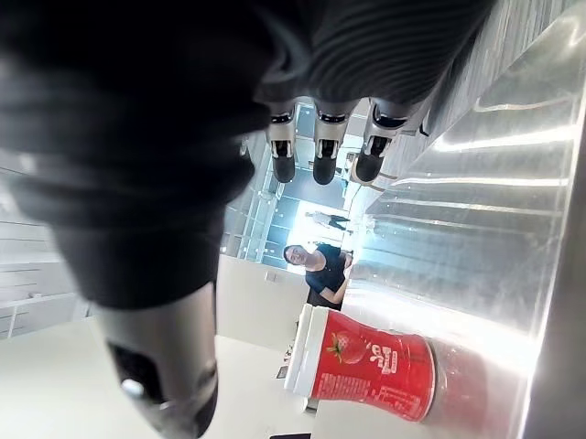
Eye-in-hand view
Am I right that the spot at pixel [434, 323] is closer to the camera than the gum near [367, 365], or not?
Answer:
No
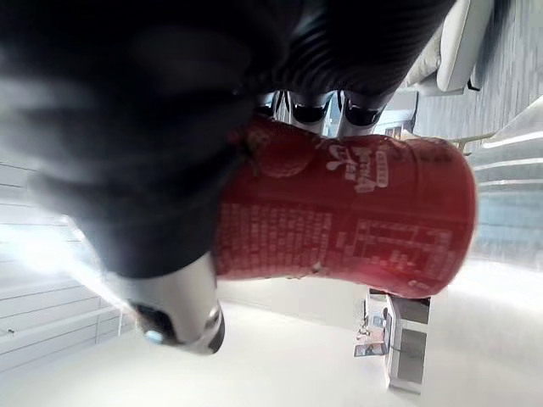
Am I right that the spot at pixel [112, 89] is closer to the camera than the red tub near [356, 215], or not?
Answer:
Yes
